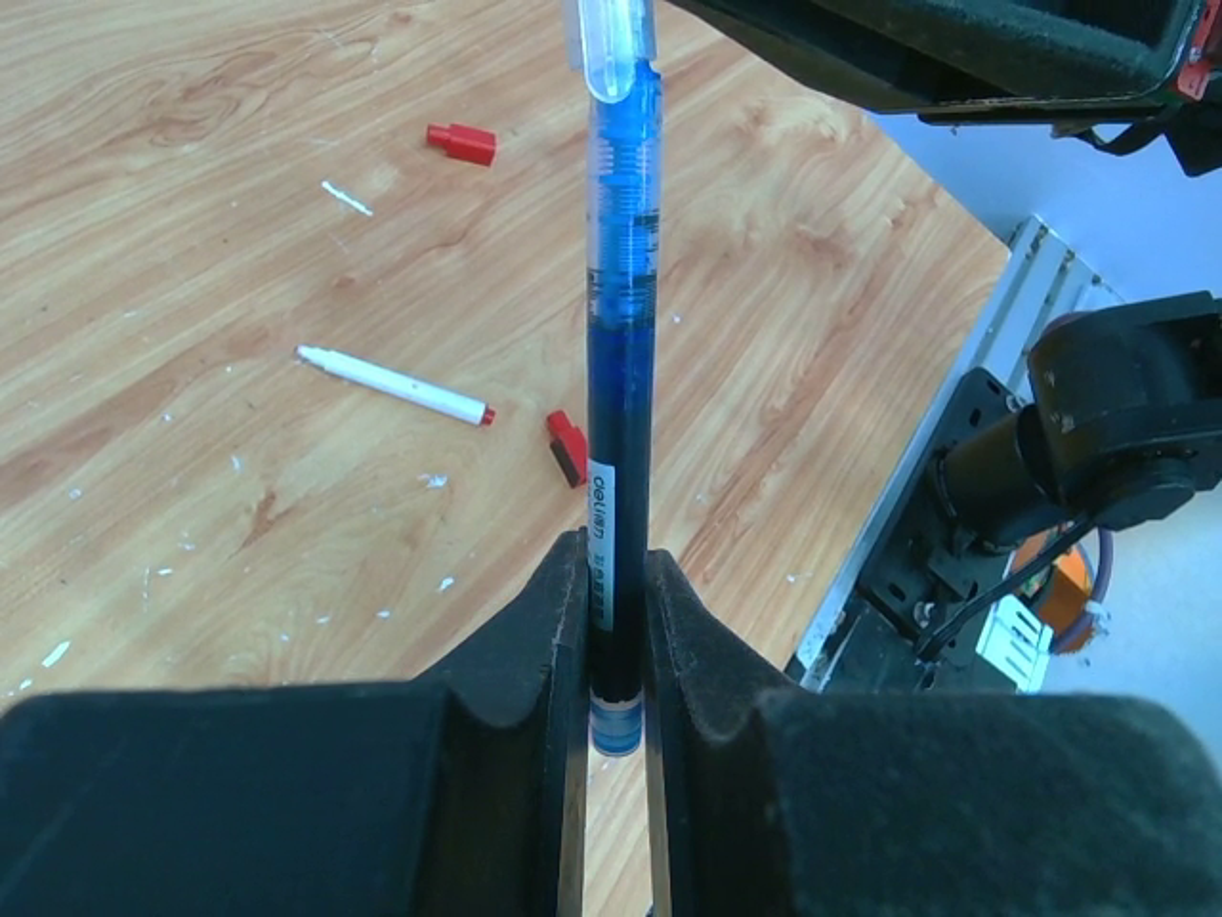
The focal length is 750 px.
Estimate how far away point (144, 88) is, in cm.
32.4
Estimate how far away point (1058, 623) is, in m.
0.42
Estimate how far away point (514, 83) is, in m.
0.42
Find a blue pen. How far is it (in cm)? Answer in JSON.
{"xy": [613, 67], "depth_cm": 8.8}
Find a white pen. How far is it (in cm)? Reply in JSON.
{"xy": [440, 400], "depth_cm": 31.3}
